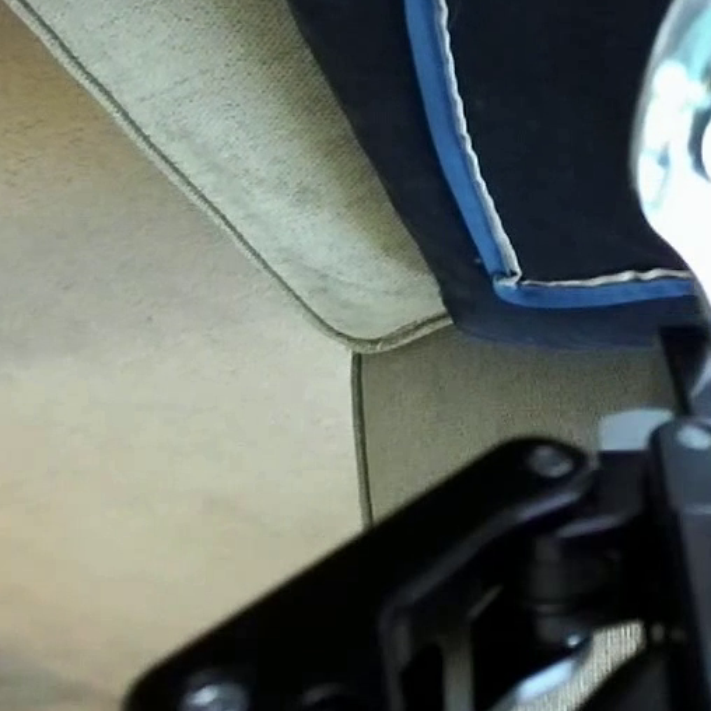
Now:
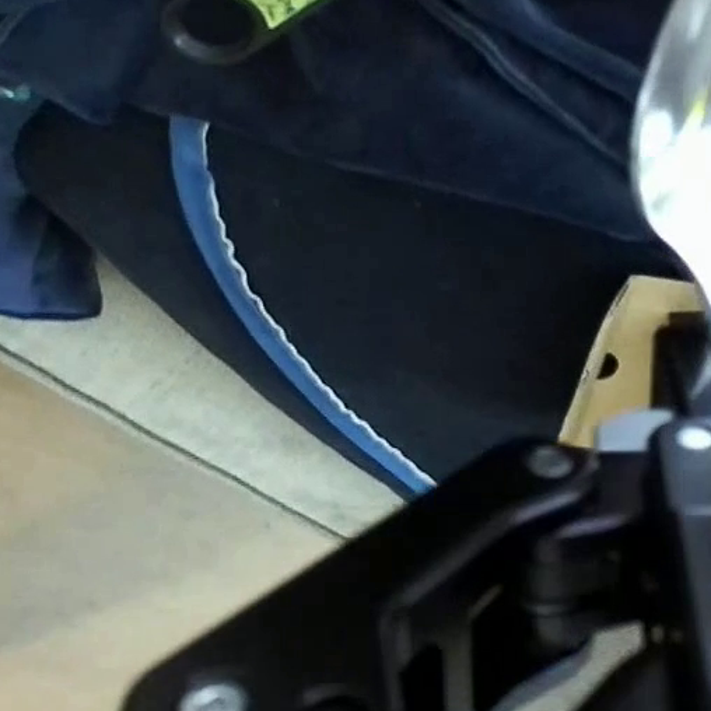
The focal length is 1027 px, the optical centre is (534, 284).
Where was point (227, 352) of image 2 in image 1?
[340, 35]
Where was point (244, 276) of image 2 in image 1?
out of view
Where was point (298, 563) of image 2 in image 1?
[167, 368]
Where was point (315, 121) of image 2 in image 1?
out of view
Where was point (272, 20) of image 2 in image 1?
out of view
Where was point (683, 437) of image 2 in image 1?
on the gripper
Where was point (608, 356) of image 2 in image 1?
out of view
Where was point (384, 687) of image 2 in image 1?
on the gripper
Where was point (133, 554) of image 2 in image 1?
out of view
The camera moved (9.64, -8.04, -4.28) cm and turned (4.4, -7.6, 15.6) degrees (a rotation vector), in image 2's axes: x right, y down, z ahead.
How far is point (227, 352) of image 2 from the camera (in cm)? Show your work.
Same point in image 1: (340, 35)
Lens distortion: small
Without the rotation = (340, 35) rotated by (-4.4, 7.6, -15.6) degrees = (432, 161)
Shift in x = 432 - 227 = 205 px
Pixels from centre = 432 - 534 = -102 px
Depth = (focal length * move right - pixels from centre * move ahead) / shift = (1027 * 9.64 - (-102) * (-4.28)) / 205 = (9900.28 - 436.56) / 205 = 9463.72 / 205 = 46.2 cm
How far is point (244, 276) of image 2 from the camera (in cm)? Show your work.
Same point in image 1: out of view, so can't triangulate
Depth by eye ~ 39.2 cm
